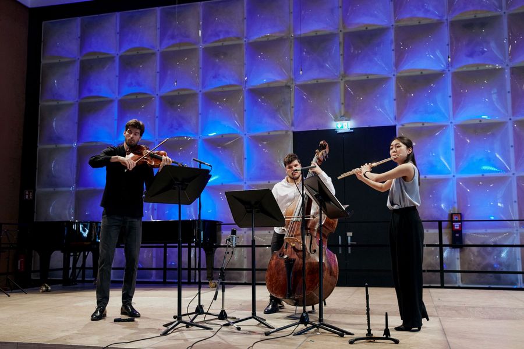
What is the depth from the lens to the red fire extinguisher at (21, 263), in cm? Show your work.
Opposite edges: (21, 254), (21, 271)
Physical span across the line of sight: about 30.2 cm
Span in pixels = 271 - 254 = 17 px
Focal length: about 470 px
Depth = focal length * physical span / span in pixels = 470 * 30.2 / 17 = 834.9 cm
